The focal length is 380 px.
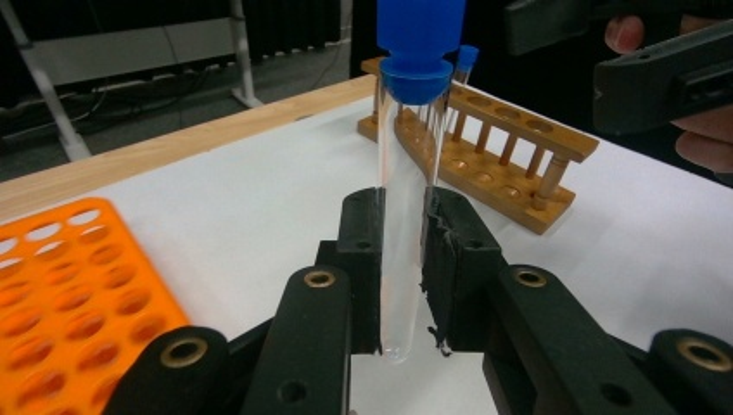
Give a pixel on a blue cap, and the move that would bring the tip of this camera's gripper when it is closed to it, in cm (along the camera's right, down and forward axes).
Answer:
(417, 80), offset (-0.3, -2.6, -5.6)

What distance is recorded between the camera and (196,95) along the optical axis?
188.7cm

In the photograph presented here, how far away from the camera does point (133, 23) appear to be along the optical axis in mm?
1598

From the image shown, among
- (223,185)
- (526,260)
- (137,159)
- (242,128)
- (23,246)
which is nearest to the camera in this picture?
(23,246)

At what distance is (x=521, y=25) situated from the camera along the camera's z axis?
19.0cm

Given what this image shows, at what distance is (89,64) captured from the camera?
1.380 m

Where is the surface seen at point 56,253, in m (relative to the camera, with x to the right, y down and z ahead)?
(-0.185, 0.027, 0.222)

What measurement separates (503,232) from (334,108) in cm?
32.0

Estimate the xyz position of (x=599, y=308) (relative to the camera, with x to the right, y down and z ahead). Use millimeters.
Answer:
(176, 76, 279)

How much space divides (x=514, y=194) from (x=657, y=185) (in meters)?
0.193

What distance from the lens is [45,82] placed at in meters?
1.284

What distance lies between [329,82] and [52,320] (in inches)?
82.85

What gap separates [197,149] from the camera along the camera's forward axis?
0.441 metres

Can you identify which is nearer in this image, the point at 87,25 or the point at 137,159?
the point at 137,159

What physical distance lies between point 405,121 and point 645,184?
0.470m

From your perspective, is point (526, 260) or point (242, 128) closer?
point (526, 260)

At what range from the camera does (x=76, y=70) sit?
136.4cm

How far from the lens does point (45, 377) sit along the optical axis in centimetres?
16.7
